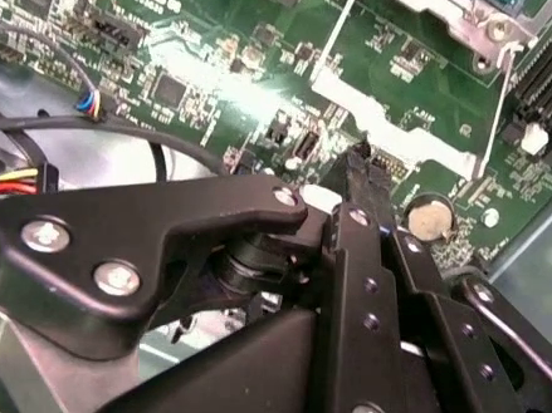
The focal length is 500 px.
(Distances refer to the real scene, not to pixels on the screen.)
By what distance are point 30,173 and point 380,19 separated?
14.4 centimetres

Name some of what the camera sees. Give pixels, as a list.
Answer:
- wire locking lever [333, 34]

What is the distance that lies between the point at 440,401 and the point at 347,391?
26 millimetres

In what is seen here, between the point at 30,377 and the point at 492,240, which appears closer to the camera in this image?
the point at 30,377

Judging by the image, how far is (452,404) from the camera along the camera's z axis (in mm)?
79

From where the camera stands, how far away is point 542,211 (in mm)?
209

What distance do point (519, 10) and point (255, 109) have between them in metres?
0.106

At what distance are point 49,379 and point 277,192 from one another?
0.065m

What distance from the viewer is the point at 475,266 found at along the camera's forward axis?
22.6 cm

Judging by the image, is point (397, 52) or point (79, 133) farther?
point (79, 133)

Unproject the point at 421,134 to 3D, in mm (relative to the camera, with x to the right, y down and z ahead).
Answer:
(60, -30, 201)

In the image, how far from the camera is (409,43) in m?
0.184

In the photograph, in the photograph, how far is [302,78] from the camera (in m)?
0.197

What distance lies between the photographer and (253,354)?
7.5 cm

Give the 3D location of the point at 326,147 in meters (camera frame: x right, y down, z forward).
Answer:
(0.022, -0.025, 0.210)

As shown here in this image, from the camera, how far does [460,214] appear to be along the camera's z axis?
21.7 centimetres

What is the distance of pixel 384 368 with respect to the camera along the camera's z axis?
7.4cm

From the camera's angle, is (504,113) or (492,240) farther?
(492,240)
